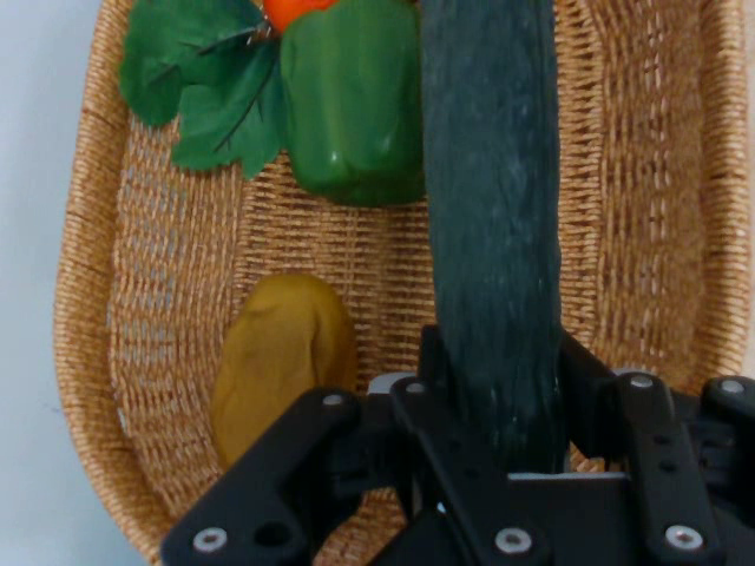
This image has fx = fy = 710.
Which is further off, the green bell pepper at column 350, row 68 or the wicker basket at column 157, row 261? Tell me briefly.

The wicker basket, by depth.

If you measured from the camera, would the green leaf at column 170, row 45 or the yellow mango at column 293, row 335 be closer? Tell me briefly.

The yellow mango.

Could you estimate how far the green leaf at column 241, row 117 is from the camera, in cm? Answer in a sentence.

I'd say 36.0 centimeters.

